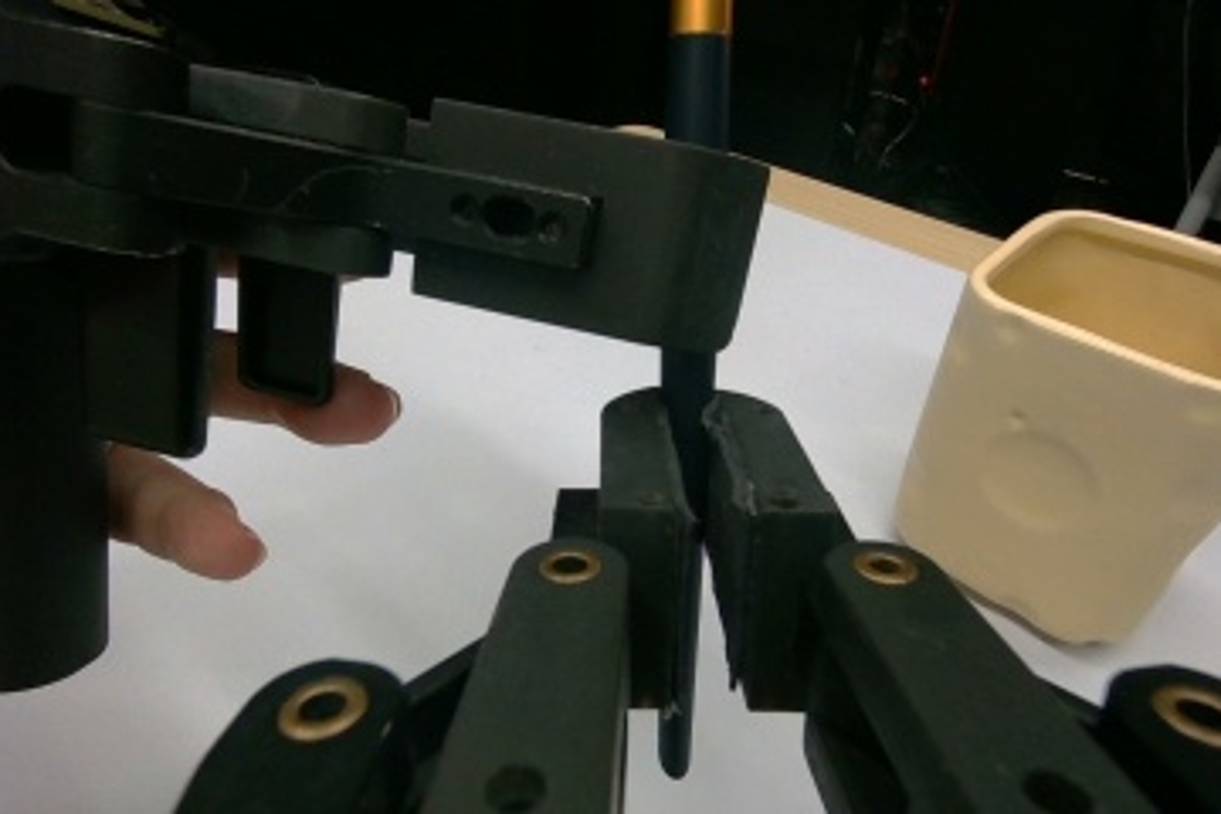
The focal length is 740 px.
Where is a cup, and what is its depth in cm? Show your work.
Location: (1165, 317)
Edge pixels: (1005, 606), (1188, 239)
Size in the image = sqrt((1188 - 1005)**2 + (606 - 239)**2) = 410 px
Physical size ~ 12.8 cm
Distance = focal length * physical size / size in the image = 740 * 12.8 / 410 = 23.1 cm
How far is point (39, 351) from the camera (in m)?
0.127
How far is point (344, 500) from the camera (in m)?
0.294
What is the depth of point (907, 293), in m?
0.416
